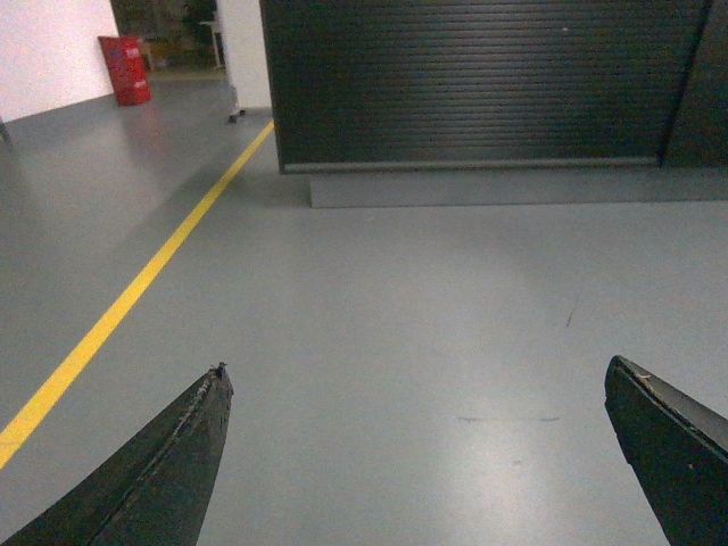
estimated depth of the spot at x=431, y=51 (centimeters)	157
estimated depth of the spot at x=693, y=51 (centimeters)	154
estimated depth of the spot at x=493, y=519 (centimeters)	67
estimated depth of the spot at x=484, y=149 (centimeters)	158
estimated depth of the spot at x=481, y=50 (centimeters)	145
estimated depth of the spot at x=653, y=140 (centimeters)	165
